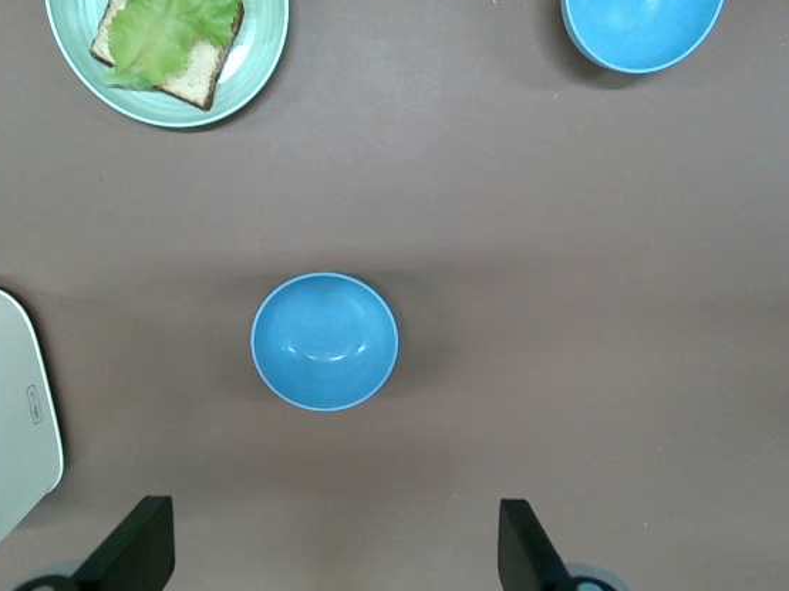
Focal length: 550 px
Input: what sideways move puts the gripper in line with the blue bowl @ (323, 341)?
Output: 1.6 inches left.
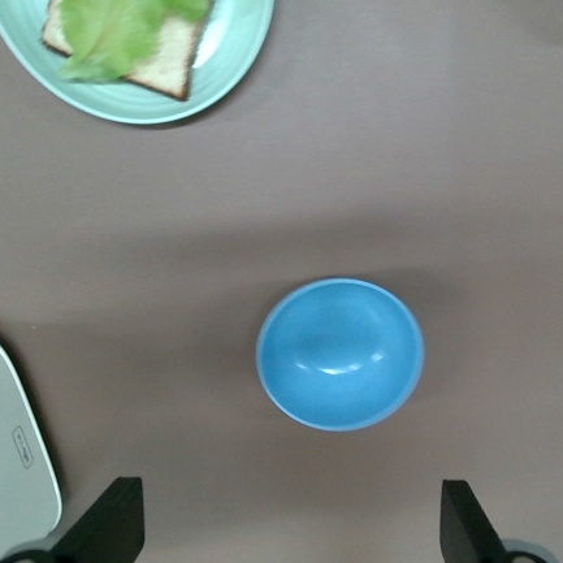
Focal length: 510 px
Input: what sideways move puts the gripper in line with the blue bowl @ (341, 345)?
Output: 0.9 inches right.
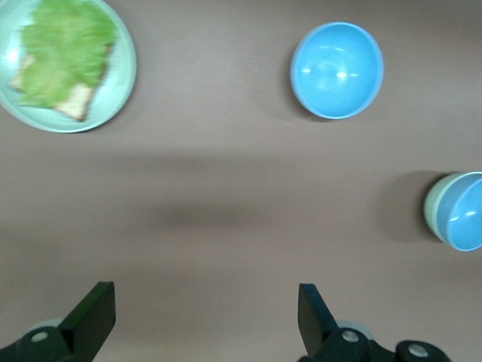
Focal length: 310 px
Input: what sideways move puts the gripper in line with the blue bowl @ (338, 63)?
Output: 7.2 inches right.
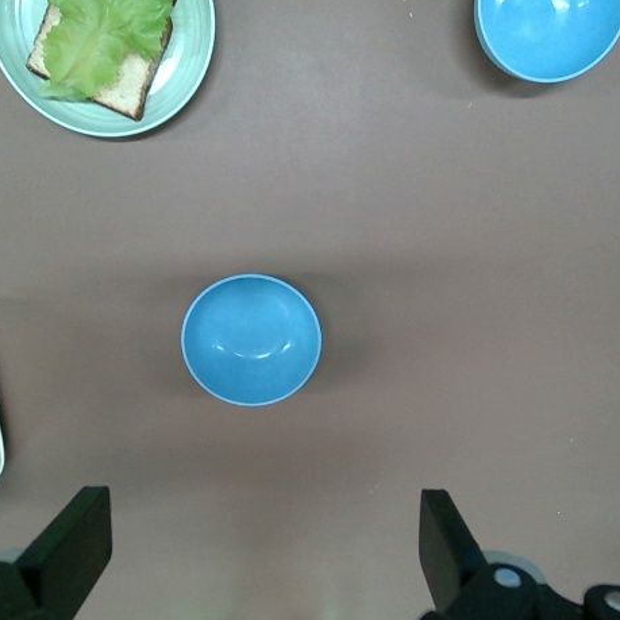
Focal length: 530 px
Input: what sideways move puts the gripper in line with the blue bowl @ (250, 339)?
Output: 1.7 inches left.
